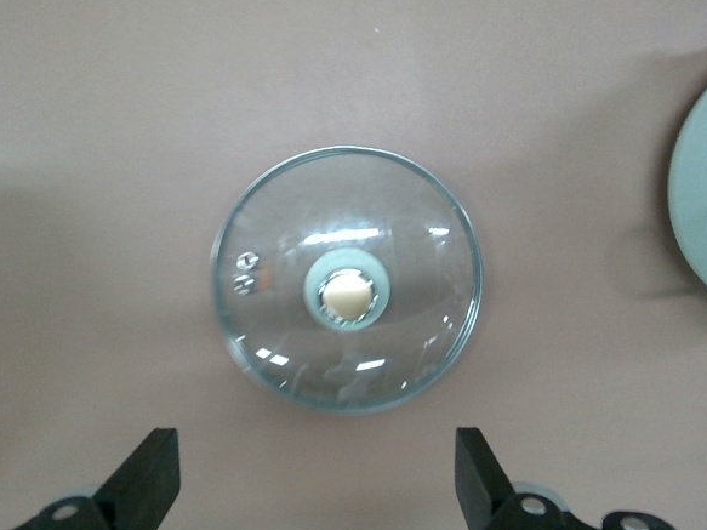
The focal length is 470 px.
Q: What distance separates the spot at (x=596, y=68) from the camera? In cm, please. Round it. Reply in plain English.
A: Looks like 41 cm.
Q: If you stretched a string from the spot at (x=530, y=159) straight to the lid at (x=347, y=214), how long would it be? In cm, please. Round it. Reply in plain English.
A: About 17 cm, straight-line.
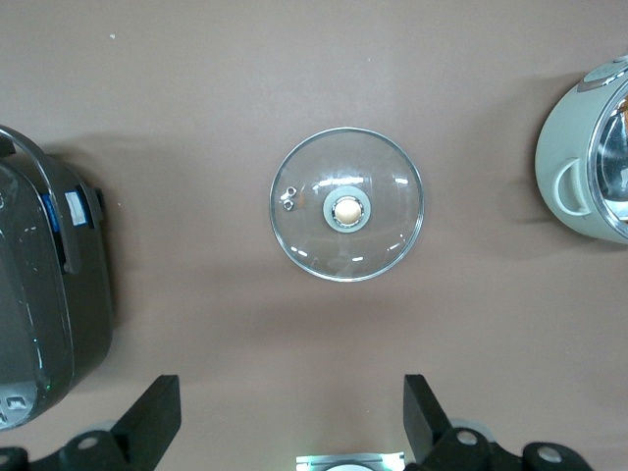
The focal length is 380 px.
Q: What distance separates the lid at (x=346, y=204) from the camera? In cm, please. Round it. Reply in plain English.
A: Looks like 56 cm.
Q: If you stretched a string from the lid at (x=346, y=204) straight to the spot at (x=178, y=179), how long would it be? In cm, please. Round it. Reply in plain English.
A: About 26 cm, straight-line.
